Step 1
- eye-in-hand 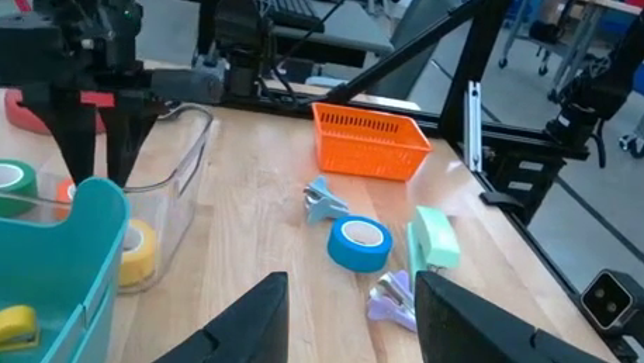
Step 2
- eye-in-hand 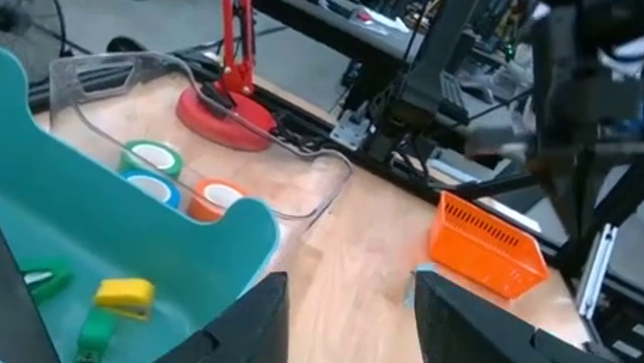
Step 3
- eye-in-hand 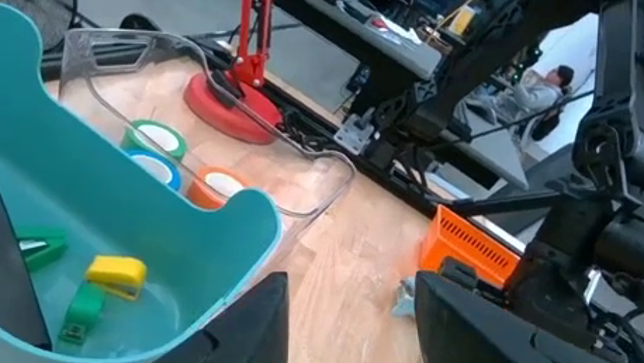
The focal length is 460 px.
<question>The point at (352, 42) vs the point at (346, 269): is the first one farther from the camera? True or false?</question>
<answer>true</answer>
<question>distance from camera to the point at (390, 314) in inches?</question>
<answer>19.0 in</answer>
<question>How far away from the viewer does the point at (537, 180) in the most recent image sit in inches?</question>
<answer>58.3 in</answer>
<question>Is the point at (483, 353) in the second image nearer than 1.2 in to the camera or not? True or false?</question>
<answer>false</answer>
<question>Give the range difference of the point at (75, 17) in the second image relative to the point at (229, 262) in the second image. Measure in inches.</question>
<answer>111.4 in</answer>
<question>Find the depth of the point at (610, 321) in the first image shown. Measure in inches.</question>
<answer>16.5 in</answer>
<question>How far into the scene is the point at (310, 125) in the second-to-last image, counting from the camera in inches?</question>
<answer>30.0 in</answer>
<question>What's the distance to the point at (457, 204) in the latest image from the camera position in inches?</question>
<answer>29.3 in</answer>
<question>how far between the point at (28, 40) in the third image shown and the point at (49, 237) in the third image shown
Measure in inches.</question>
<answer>5.5 in</answer>
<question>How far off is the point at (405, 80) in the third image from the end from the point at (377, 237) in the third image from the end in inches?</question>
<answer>33.2 in</answer>
